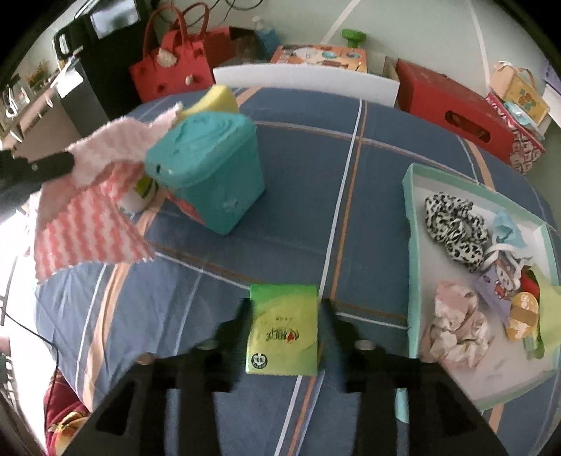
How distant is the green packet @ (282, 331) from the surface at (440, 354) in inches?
4.8
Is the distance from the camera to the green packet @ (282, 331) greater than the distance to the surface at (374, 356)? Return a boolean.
True
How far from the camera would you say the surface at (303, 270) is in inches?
6.9
